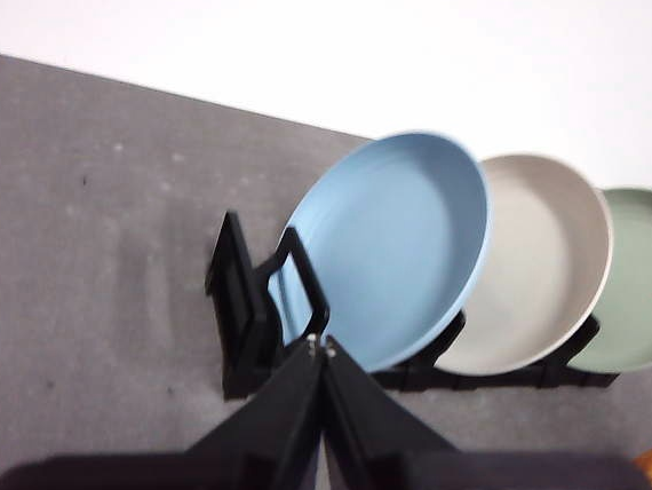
**Suppose a fan blew on the plate seen at (547, 265) from the side that faces the centre of the picture. Which way would it get pushed, right or left?**
right

**For a grab at the centre of this view, which way would the grab be too far relative to the plate seen at (547, 265), right or left?**
left

